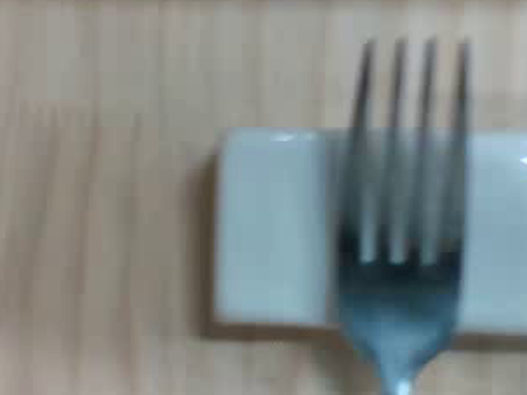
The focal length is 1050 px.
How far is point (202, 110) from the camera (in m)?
0.262
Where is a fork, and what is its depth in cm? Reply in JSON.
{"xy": [400, 223], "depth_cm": 23.6}
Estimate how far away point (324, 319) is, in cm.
24.2
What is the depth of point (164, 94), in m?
0.263
